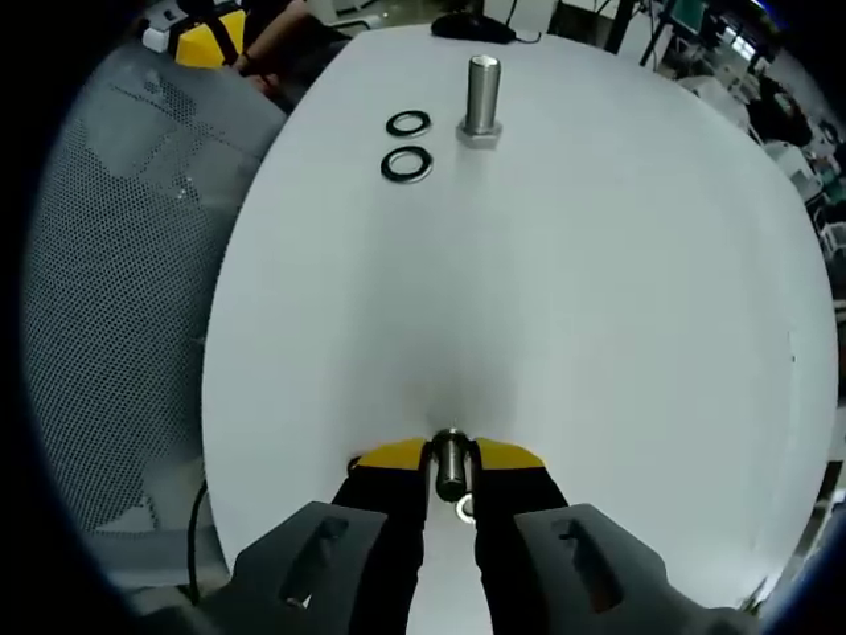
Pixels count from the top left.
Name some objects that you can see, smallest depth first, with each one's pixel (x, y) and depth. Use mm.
1. metal washer: [427, 160], 170 mm
2. metal washer: [423, 117], 182 mm

